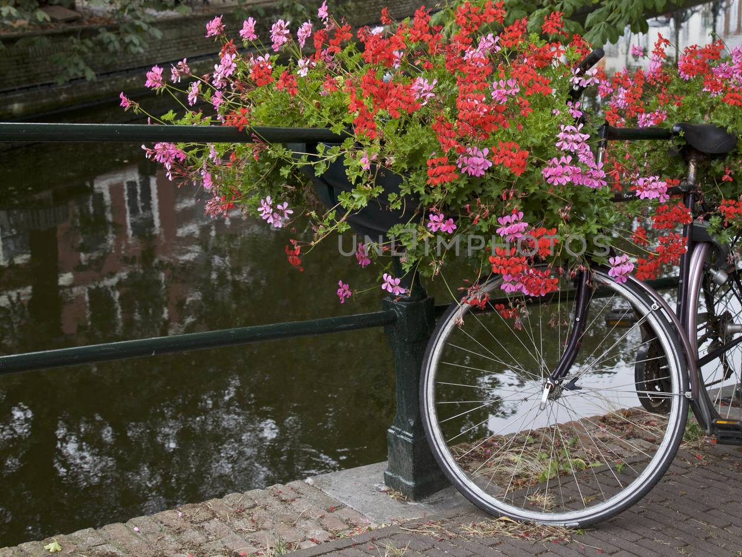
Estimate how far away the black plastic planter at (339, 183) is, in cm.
258.6
